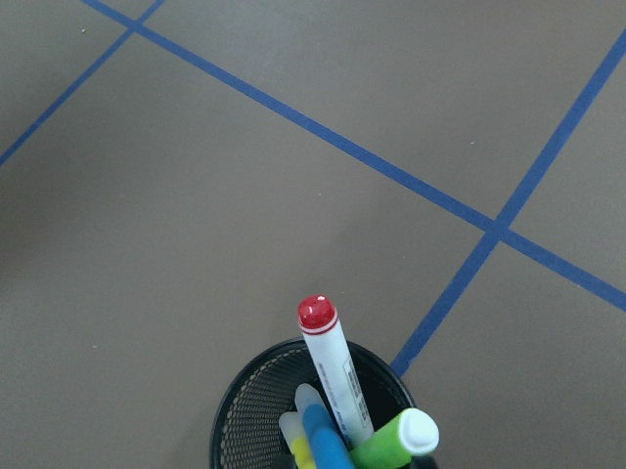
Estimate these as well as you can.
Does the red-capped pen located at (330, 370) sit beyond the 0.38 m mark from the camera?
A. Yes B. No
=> B. No
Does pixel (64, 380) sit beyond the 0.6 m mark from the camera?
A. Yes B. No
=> B. No
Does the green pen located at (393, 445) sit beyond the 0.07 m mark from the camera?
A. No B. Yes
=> B. Yes
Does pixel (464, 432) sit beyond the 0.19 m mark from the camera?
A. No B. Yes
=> B. Yes
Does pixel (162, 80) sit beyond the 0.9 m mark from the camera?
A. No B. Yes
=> A. No
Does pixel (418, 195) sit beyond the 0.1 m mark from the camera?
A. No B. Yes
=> B. Yes
